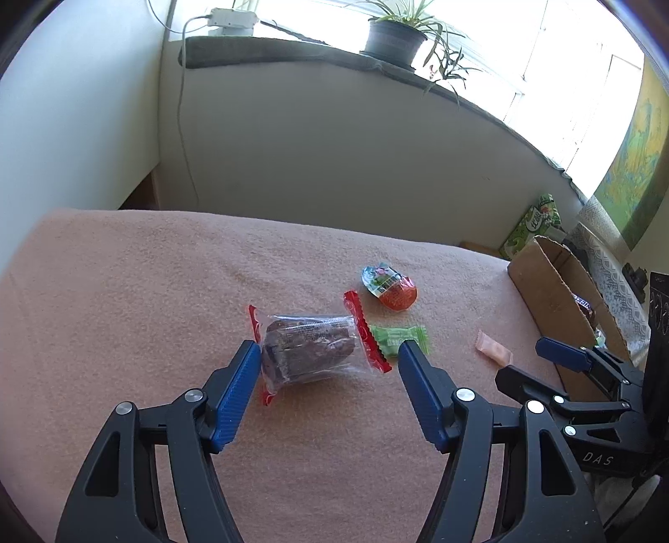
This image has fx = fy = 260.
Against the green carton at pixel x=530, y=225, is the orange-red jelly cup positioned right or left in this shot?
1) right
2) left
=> 2
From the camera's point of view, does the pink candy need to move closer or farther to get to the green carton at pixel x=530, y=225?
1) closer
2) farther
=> 2
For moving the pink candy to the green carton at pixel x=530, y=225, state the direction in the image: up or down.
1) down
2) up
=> 2
